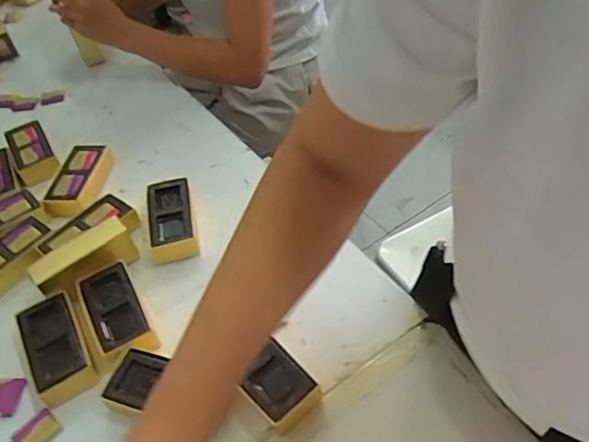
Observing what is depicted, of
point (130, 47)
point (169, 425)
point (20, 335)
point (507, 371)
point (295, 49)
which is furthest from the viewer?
point (295, 49)

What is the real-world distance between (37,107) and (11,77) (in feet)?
0.511

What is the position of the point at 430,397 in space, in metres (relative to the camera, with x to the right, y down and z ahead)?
(0.128, 0.166, 0.498)

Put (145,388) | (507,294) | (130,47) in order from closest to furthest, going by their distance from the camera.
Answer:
(507,294), (145,388), (130,47)

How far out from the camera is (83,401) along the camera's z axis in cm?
53.0

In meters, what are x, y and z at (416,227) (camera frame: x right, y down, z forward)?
(0.231, 0.013, 1.004)

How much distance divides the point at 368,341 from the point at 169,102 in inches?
21.48

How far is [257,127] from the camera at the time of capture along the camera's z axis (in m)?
1.118

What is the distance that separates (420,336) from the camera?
54.3 centimetres

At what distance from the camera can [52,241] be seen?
2.077 ft

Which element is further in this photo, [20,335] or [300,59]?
[300,59]

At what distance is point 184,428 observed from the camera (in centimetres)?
25.9

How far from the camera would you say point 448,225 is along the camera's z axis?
39.80 inches

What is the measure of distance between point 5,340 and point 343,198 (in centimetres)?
45.3

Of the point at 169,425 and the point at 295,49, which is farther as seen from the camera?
the point at 295,49

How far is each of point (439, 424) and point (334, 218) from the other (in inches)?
10.20

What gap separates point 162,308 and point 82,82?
0.566 meters

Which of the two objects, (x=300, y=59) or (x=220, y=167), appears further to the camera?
(x=300, y=59)

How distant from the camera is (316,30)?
3.528 ft

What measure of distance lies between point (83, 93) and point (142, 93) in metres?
0.112

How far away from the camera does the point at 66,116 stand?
902 mm

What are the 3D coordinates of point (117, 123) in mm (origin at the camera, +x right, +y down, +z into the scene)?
(-290, -160, 867)

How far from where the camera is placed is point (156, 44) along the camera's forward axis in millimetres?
882
